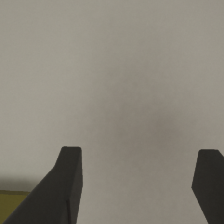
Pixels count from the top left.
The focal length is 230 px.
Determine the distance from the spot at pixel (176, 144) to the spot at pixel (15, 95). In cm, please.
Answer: about 14.9 centimetres
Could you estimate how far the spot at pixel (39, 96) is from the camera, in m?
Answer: about 0.196 metres
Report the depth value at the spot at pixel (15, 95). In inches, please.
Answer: about 7.6 inches
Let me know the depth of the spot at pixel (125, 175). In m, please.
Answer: about 0.195 metres
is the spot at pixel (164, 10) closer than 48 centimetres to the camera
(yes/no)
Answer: yes
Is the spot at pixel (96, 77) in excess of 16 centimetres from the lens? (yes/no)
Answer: yes
